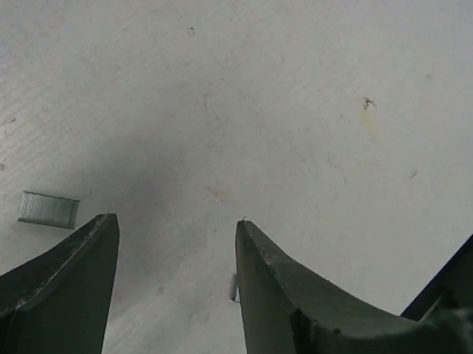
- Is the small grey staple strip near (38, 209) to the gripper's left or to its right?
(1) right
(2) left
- 2
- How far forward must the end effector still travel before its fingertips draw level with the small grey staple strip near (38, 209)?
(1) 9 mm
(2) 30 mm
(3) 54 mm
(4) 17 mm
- 2
